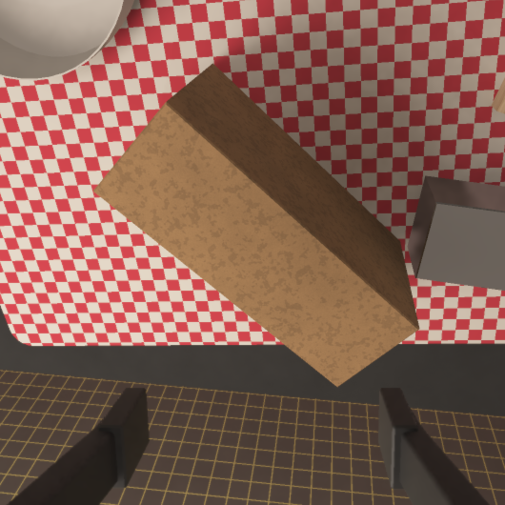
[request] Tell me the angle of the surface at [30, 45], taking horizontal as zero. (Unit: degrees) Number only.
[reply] 0
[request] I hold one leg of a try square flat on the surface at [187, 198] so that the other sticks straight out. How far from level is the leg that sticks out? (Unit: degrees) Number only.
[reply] 90
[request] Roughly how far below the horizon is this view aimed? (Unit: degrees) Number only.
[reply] 60
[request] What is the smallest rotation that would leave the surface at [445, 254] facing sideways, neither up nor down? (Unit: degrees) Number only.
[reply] 90
